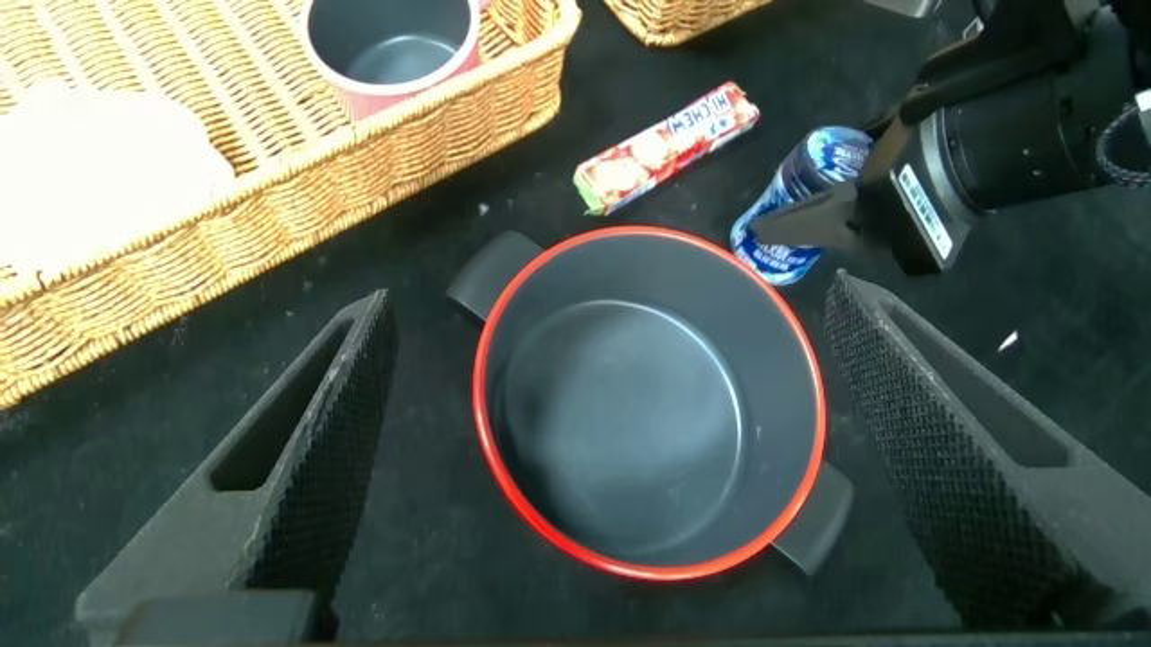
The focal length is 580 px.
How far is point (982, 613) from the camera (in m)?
0.08
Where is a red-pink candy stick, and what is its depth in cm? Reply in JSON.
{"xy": [666, 148], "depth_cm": 33.9}
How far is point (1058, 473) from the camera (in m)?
0.07
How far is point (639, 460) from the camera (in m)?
0.29
